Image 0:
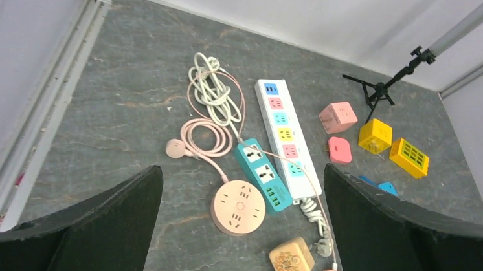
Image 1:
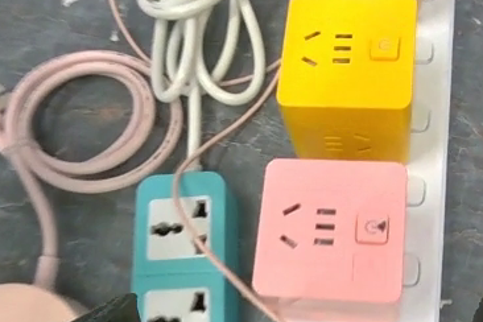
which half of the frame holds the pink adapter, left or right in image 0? right
